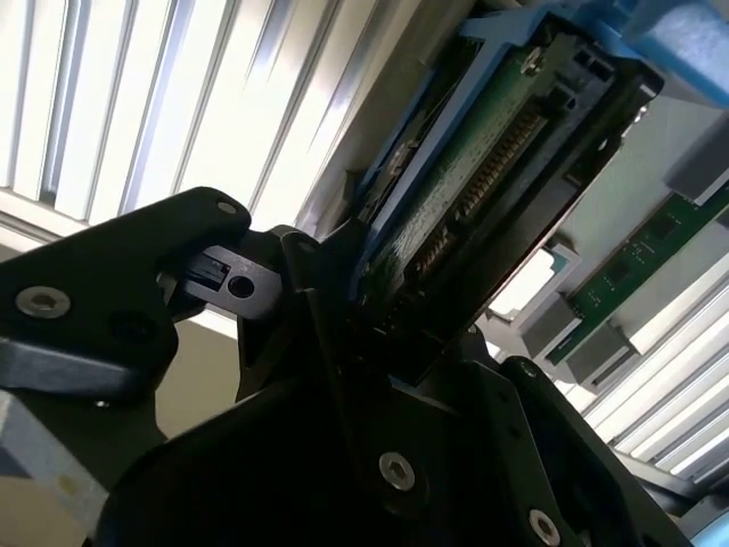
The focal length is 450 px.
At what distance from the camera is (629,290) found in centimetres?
22.3

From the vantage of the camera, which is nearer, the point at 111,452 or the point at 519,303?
the point at 111,452

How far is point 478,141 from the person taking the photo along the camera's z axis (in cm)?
9.8

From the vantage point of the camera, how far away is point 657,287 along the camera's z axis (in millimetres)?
245

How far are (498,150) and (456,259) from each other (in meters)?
0.02

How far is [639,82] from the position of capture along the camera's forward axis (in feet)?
0.26

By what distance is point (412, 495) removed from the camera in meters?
0.07

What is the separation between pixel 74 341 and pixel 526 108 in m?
0.09

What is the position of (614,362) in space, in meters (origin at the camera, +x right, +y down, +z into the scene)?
(0.140, 0.051, 0.249)

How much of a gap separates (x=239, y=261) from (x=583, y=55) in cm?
8.1

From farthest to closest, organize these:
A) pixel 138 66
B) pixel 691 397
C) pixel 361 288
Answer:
1. pixel 691 397
2. pixel 138 66
3. pixel 361 288

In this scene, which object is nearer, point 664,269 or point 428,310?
point 428,310

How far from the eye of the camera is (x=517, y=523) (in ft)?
0.22

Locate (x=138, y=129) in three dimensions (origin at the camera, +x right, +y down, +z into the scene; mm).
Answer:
(-112, -71, 223)

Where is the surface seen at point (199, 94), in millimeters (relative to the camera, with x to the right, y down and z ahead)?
(-77, -84, 213)

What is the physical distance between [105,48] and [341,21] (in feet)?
0.36

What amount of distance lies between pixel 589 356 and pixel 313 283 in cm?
21.5

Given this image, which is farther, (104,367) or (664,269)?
(664,269)

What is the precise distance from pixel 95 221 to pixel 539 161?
24.7cm

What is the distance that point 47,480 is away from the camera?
0.06 meters

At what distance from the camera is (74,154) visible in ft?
0.76

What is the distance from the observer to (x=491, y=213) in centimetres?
9.2

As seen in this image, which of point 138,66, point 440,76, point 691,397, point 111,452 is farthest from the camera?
point 691,397
